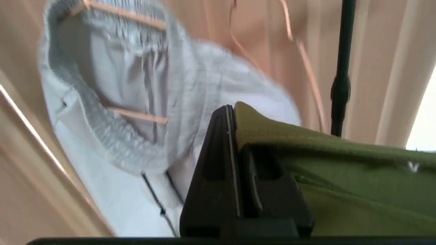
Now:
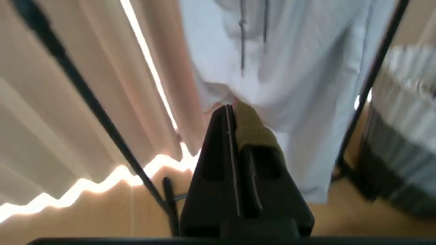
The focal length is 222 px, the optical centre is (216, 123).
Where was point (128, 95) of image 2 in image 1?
[67, 232]
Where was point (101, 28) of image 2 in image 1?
[29, 178]
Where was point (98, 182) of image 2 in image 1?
out of view
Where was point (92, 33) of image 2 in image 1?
[18, 185]
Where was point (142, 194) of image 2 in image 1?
out of view
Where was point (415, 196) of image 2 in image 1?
out of view
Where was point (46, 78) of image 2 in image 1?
out of view
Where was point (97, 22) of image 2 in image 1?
[23, 175]
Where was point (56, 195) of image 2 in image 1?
out of view
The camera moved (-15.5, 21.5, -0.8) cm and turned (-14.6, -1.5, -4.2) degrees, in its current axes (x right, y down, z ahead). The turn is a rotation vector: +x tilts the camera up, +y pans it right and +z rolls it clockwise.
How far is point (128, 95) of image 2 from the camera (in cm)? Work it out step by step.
Match in image 1: (67, 232)
Lens distortion: small
Without the rotation = (67, 232) rotated by (14.6, 1.5, 4.2) degrees = (82, 158)
Shift in y = 158 - 95 = 63 px
Pixels from centre = 158 - 123 = 35 px
Depth = (focal length * move down - pixels from centre * move ahead) / shift = (222 * 21.5 - 35 * (-0.8)) / 63 = (4773 - (-28)) / 63 = 4801 / 63 = 76.2 cm
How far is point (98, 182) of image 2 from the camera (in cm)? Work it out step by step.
Match in image 1: out of view, so can't triangulate
Depth by eye ~ 101.2 cm
